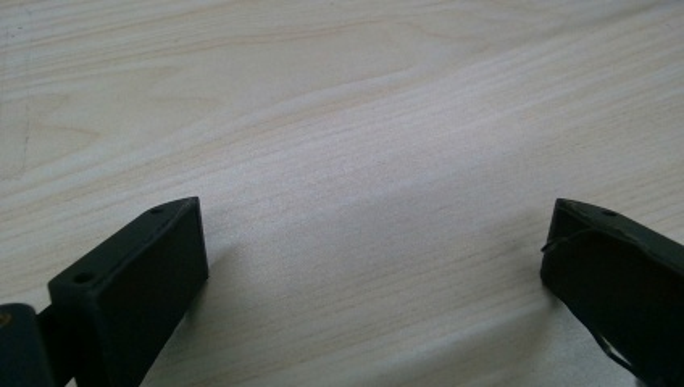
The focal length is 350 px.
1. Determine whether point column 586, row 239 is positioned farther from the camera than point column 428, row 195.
No.
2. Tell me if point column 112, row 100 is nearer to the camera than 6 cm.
No.
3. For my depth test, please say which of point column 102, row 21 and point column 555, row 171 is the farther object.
Point column 102, row 21.
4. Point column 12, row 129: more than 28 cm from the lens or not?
No.
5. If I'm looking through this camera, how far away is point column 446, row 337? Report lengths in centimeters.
About 9.6 cm.
